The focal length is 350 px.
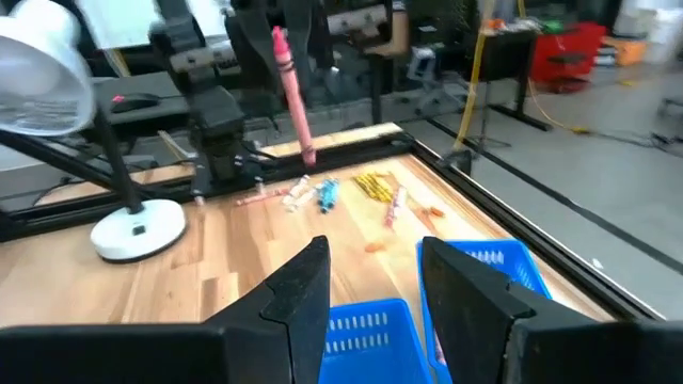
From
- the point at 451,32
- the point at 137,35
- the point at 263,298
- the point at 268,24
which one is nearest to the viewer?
the point at 263,298

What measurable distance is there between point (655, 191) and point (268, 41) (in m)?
2.498

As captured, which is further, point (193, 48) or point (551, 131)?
point (551, 131)

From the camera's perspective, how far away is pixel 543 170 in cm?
226.2

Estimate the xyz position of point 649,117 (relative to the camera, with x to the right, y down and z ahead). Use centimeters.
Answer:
(247.9, -60.6, 282.0)

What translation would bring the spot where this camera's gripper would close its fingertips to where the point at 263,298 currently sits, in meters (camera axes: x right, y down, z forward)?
(-0.027, 0.002, -0.043)

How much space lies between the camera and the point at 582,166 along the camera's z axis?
224.9 centimetres

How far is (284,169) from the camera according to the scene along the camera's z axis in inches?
26.26

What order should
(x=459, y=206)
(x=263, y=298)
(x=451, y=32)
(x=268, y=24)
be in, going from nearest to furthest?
(x=263, y=298) → (x=268, y=24) → (x=459, y=206) → (x=451, y=32)

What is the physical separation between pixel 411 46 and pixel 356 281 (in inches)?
78.70

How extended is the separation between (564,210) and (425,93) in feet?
6.549

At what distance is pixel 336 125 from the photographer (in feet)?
10.365

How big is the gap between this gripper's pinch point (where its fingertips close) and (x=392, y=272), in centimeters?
33.1

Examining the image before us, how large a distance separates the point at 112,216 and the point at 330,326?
41.6cm

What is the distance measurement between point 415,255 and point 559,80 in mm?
3965

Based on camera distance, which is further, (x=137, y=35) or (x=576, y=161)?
(x=137, y=35)

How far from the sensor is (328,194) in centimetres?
58.1

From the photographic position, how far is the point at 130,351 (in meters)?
0.034

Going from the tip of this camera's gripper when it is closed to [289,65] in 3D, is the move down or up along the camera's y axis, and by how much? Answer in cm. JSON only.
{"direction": "up", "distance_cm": 9.8}

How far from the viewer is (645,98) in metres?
3.216

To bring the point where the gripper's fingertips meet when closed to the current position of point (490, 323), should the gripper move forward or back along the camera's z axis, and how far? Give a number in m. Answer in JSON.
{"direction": "back", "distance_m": 0.044}

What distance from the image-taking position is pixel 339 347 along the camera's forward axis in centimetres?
32.9

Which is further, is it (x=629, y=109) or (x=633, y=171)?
(x=629, y=109)

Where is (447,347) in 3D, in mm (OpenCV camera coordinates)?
(24, 38, 84)

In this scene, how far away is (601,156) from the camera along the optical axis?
2351mm

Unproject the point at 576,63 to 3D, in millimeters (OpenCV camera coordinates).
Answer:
(2340, -1311, 3510)

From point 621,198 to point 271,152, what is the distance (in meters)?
2.071
